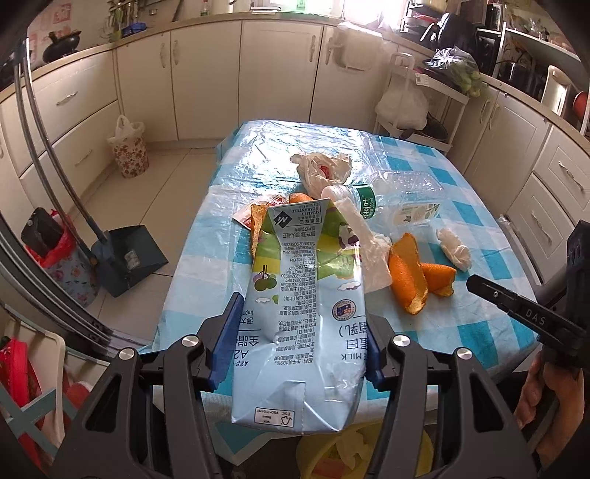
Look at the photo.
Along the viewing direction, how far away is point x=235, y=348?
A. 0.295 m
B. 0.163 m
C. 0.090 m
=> C
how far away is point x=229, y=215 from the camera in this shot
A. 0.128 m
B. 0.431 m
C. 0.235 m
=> C
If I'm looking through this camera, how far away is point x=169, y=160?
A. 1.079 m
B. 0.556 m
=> A
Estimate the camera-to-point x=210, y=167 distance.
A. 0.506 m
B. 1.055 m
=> B
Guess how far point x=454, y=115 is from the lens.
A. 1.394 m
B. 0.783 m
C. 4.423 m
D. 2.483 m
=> B
